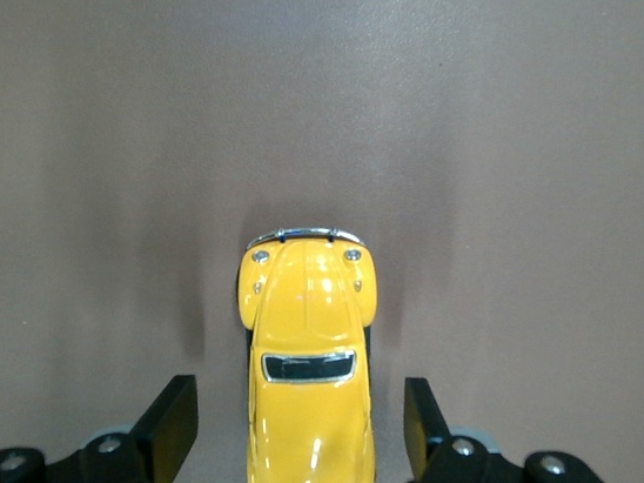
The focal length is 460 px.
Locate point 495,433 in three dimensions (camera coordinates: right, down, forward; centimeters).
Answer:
(7.1, 7.8, 18.4)

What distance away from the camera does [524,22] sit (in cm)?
16.3

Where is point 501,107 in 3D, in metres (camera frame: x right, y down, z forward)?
(0.067, -0.050, 0.167)

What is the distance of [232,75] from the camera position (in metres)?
0.16

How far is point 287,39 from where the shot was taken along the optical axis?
159mm

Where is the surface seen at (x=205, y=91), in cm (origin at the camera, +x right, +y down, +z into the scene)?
(-4.1, -5.3, 15.9)

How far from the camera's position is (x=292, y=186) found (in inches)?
6.55

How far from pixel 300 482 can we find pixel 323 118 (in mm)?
122

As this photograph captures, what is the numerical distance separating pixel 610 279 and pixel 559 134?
0.06 metres

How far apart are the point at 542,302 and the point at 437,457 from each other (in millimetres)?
97

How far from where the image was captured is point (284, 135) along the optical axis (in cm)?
16.3

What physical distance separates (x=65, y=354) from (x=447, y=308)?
0.471ft

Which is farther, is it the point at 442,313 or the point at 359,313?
the point at 442,313

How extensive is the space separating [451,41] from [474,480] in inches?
5.55

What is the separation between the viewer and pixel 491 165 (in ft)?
0.56

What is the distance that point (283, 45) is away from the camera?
0.521 ft

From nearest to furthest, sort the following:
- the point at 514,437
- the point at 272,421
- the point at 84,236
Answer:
the point at 272,421 → the point at 84,236 → the point at 514,437

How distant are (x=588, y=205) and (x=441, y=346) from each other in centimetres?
8.0

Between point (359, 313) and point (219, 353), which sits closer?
point (359, 313)

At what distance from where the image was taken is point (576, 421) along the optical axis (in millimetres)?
185

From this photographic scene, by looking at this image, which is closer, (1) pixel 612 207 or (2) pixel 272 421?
(2) pixel 272 421

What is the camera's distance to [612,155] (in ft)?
0.56

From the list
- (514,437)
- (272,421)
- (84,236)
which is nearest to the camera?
(272,421)
